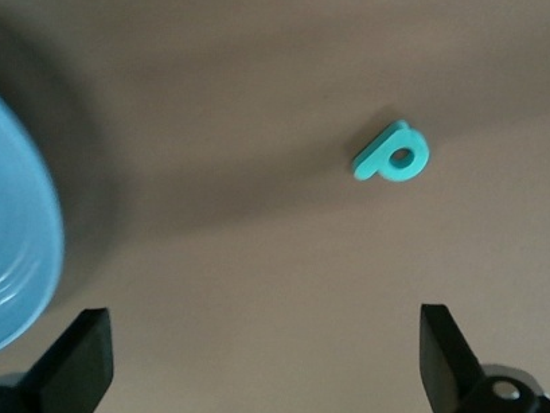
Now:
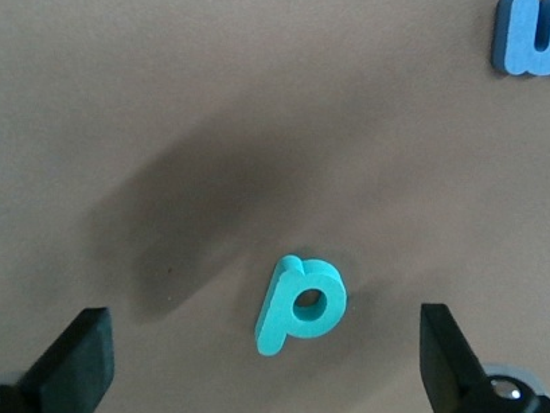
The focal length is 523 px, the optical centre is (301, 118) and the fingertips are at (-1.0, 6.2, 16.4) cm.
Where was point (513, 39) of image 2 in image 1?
out of view
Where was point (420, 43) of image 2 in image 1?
out of view
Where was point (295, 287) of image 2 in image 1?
[398, 143]
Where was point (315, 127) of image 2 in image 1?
[464, 46]
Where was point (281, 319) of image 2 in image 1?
[379, 160]
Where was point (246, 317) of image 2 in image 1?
[354, 148]
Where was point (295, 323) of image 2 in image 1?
[385, 166]
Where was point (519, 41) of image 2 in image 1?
out of view
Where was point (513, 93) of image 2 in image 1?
out of view
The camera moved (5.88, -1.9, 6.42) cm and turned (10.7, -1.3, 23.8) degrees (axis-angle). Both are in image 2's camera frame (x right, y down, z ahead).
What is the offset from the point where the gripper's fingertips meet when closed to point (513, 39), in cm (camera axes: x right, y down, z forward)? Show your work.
Match in image 1: out of view, so can't triangulate
Depth ≈ 15.1 cm
Right of the camera = (x − centre x) × depth ÷ focal length = (513 − 301) × 15.1 ÷ 523 = 6.1 cm
Down from the camera = (y − centre y) × depth ÷ focal length = (39 − 118) × 15.1 ÷ 523 = -2.3 cm
Offset = (right, down, depth) − fingertips = (6.1, -2.3, 15.1) − (-1.0, 6.2, 16.4) = (7.1, -8.5, -1.3) cm
Between the fingers? no
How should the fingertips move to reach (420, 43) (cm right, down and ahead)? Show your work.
Match in image 1: out of view, so can't triangulate
Depth ≈ 15.3 cm
Right of the camera = (x − centre x) × depth ÷ focal length = (420 − 301) × 15.3 ÷ 523 = 3.5 cm
Down from the camera = (y − centre y) × depth ÷ focal length = (43 − 118) × 15.3 ÷ 523 = -2.2 cm
Offset = (right, down, depth) − fingertips = (3.5, -2.2, 15.3) − (-1.0, 6.2, 16.4) = (4.5, -8.4, -1.1) cm
Between the fingers? no
